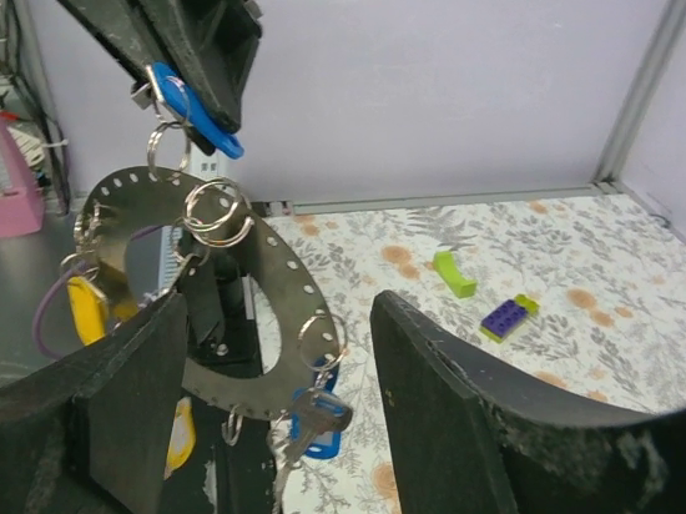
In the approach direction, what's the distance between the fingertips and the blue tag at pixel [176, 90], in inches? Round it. Roughly 3 in
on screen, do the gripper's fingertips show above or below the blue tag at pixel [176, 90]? Below
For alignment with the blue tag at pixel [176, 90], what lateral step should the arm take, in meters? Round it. 0.04 m left
